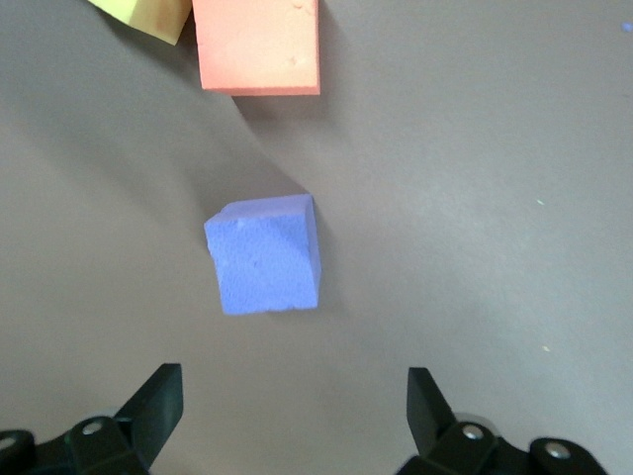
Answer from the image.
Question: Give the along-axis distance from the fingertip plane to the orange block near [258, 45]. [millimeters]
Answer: The orange block near [258, 45]: 36 mm.

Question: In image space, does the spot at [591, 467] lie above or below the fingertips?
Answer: In the picture, the spot at [591, 467] is below the fingertips.

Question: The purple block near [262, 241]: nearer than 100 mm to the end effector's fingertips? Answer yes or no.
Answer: Yes

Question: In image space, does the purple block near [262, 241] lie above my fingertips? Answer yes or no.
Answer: Yes.

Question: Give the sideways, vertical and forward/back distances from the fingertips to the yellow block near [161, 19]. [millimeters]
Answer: 77 mm left, 180 mm up and 60 mm forward in the hand's frame.

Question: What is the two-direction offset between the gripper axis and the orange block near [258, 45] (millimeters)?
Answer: I'd say 20 mm left and 156 mm up.

